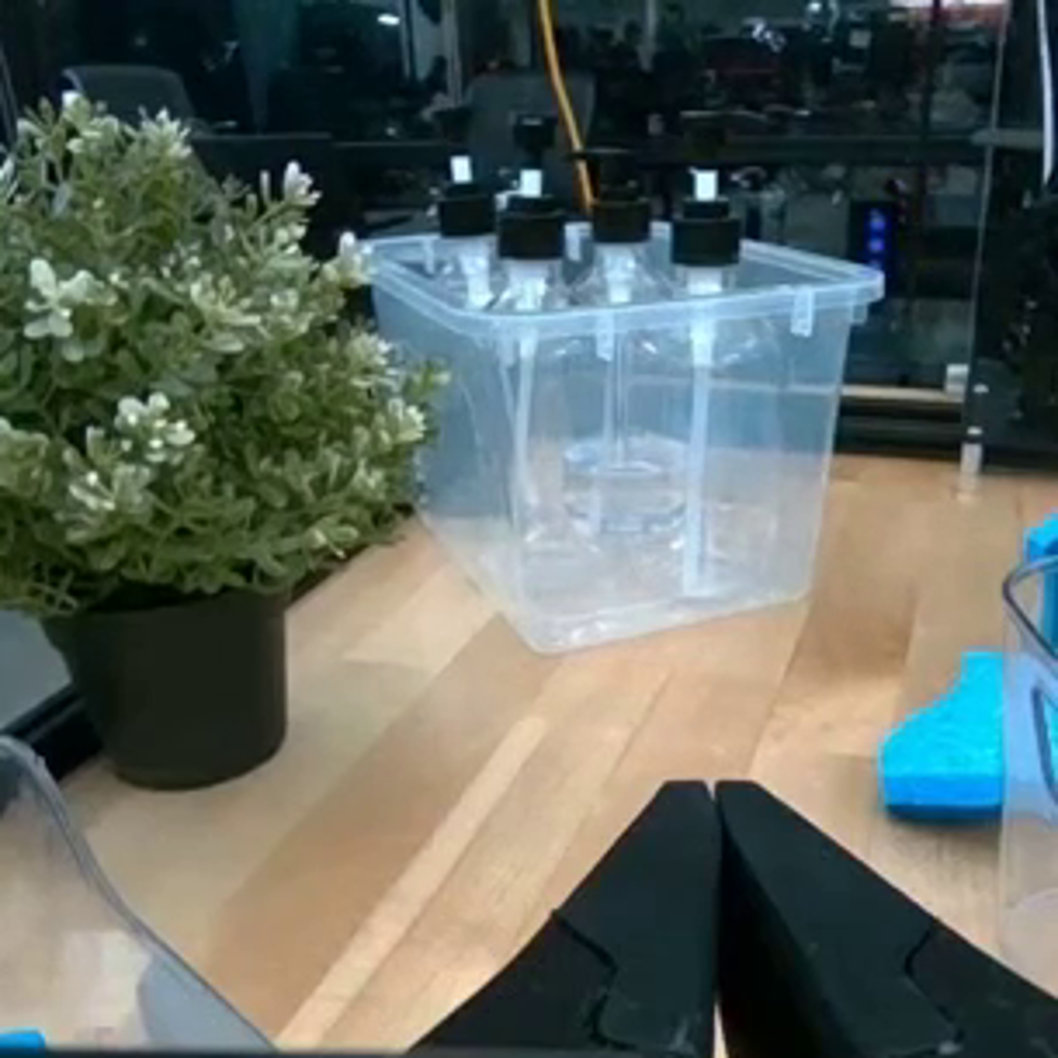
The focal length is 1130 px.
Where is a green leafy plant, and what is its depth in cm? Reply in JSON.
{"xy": [109, 428], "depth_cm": 30.2}
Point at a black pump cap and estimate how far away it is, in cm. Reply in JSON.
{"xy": [535, 220], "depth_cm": 49.5}
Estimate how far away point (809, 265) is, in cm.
49.1
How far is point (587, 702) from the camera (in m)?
0.454
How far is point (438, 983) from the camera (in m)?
0.317
